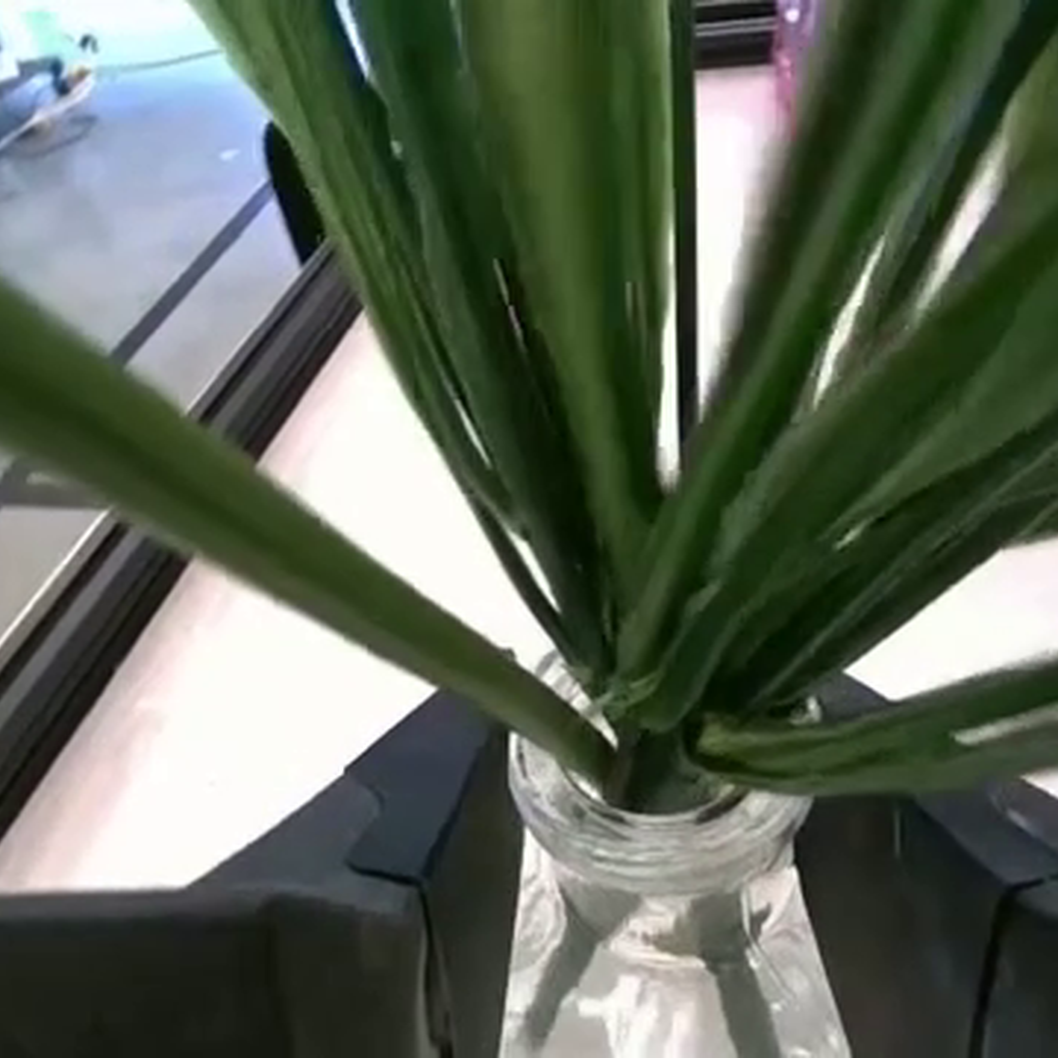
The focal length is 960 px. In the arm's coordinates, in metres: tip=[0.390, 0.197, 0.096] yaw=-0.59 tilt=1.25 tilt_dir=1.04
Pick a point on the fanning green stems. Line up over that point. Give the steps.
Fanning green stems: at (586, 351)
Spot straight below the gripper: (707, 974)
Error right in the picture ≈ 0.001 m
Error up in the picture ≈ -0.012 m, ignoring height (the point only appears above the landing spot because of the viewpoint)
Picture right, in the arm's axes = (cos(yaw), sin(yaw)) = (cos(-0.59), sin(-0.59)) = (0.831, -0.556)
Picture up, in the arm's axes = (-sin(yaw), cos(yaw)) = (0.556, 0.831)
Move = error right * picture right + error up * picture up = 0.001 * (0.831, -0.556) + (-0.012) * (0.556, 0.831) = (-0.006, -0.011) m
Target = tip + move = (0.390, 0.197) + (-0.006, -0.011) = (0.384, 0.186) m
Distance to move = sqrt((-0.006)^2 + (-0.011)^2) = 0.013 m
Lined up to begin with (within 0.02 m)? 0.013 < 0.02, so yes
